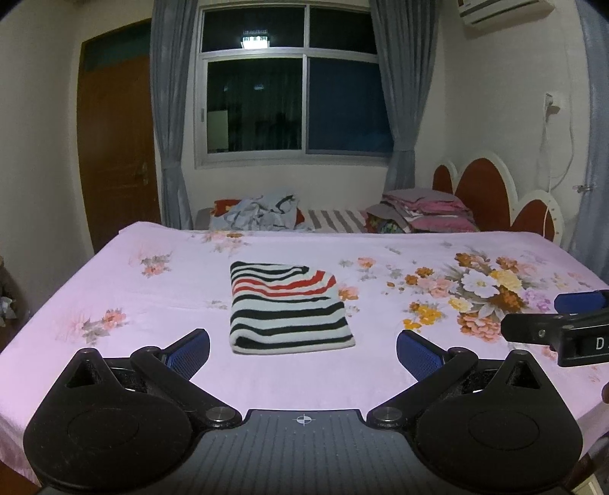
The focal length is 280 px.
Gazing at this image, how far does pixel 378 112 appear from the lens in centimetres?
212.7

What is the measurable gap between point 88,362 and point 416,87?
257.1cm

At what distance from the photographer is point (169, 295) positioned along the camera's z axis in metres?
0.606

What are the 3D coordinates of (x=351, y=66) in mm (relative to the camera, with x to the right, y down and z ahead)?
(385, -1652, 1937)

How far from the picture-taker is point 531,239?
37.94 inches

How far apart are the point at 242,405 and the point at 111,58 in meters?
2.882

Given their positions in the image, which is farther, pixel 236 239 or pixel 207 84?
pixel 207 84

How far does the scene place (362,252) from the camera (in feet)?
2.844

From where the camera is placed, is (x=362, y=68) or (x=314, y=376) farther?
(x=362, y=68)

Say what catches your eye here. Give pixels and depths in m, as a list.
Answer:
- bed (160, 305): 0.569 m
- striped garment (287, 307): 0.526 m

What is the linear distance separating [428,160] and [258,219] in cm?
160.5

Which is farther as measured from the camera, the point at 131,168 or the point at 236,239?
the point at 131,168

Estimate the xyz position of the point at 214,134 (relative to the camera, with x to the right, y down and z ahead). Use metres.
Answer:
(-0.752, -1.071, 2.110)

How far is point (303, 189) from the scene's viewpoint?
228.8 cm

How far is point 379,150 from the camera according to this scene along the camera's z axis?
227.5 centimetres

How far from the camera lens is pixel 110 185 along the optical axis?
205.8cm

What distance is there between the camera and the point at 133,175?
2049 mm

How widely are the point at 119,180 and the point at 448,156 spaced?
2.887 m
